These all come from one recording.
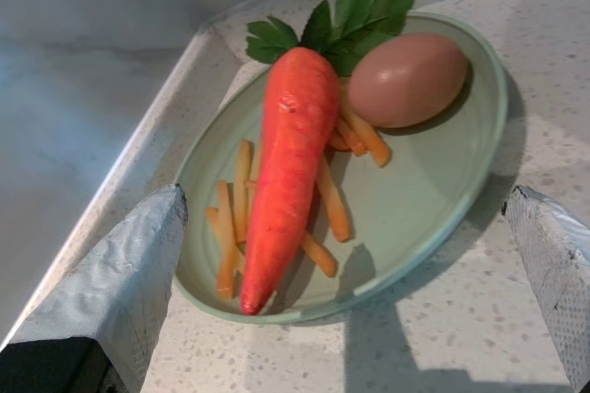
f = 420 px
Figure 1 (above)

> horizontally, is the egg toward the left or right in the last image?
right
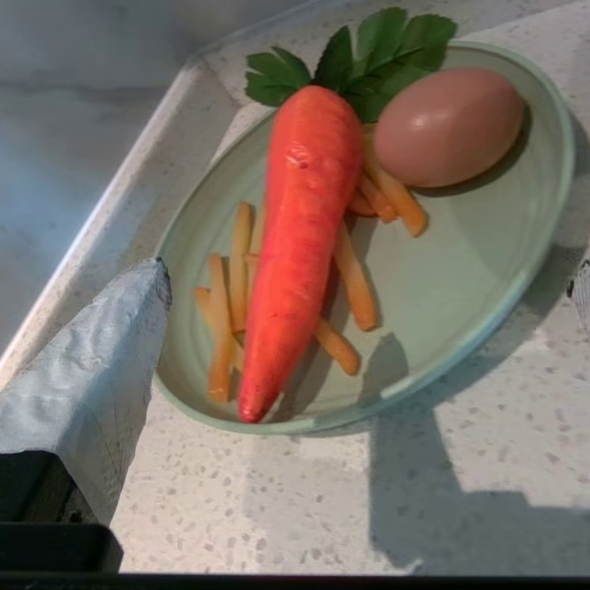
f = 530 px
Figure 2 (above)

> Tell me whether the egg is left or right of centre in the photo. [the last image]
right
